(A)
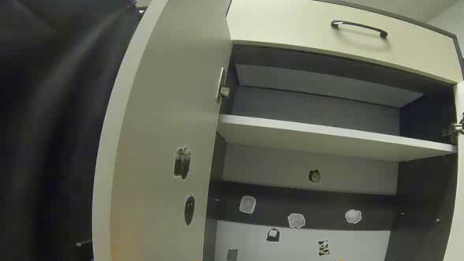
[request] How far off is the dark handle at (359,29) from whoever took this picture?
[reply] about 42.6 centimeters
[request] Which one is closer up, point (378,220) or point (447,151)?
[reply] point (447,151)
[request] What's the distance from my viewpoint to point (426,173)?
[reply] about 46.0 centimeters
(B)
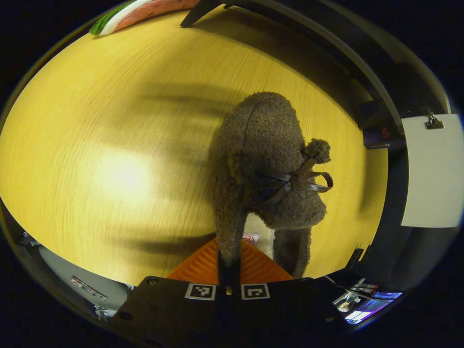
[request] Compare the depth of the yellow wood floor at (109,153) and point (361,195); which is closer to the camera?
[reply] the yellow wood floor at (109,153)
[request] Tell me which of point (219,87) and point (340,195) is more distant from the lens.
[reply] point (340,195)
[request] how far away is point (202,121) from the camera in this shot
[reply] about 16.4 centimeters
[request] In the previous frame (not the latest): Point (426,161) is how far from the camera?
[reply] about 46.9 centimeters
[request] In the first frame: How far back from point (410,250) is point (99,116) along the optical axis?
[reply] about 32.0 centimeters
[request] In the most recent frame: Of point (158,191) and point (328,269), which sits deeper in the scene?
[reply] point (328,269)
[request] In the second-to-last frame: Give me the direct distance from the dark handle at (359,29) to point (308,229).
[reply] about 56.5 centimeters
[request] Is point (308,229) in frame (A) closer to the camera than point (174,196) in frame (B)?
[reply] nope
